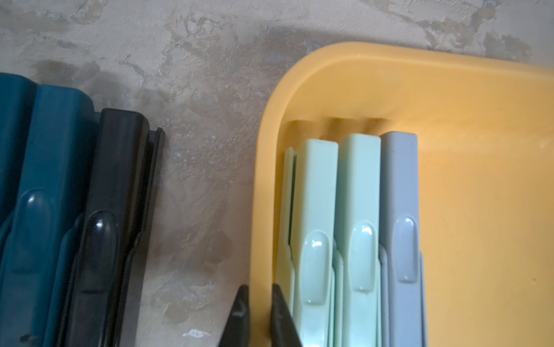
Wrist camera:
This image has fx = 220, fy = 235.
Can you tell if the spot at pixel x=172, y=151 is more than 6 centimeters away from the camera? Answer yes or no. yes
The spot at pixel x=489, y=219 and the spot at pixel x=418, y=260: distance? ~10.6 centimeters
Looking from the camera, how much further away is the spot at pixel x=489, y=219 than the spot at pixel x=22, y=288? ~10.1 centimeters
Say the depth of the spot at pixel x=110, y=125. ~10.7 centimeters
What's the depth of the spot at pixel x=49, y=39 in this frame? ~13.5 centimeters
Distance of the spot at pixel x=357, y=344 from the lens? ~12.1 centimeters
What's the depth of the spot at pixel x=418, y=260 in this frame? ~13.6 centimeters
